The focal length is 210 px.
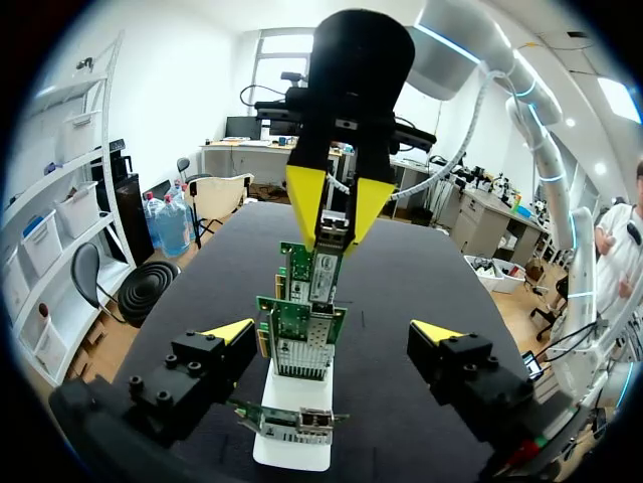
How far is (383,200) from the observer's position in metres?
0.14

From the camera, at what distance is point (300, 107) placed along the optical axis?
0.480 feet

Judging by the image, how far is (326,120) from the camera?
143 millimetres

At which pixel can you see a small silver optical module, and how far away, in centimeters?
(331, 233), 12.3 centimeters

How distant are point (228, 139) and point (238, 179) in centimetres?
180.1

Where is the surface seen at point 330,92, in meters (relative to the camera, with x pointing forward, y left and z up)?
(0.141, 0.001, 0.127)

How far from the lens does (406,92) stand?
7.268 feet

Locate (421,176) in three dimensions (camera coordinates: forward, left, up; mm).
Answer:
(2522, -1196, 921)

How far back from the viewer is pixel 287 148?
2.09 metres

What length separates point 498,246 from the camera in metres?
1.65

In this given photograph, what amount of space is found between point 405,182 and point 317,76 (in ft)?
8.80

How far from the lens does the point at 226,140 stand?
2.37m

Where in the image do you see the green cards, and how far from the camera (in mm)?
(301,327), 157 mm

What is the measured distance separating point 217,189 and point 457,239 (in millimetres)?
2130

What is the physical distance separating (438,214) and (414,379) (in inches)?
98.97

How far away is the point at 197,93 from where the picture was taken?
166.1 cm

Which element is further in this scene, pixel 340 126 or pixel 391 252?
pixel 391 252

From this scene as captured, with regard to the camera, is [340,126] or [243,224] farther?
[243,224]

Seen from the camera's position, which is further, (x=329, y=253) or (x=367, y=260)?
(x=367, y=260)
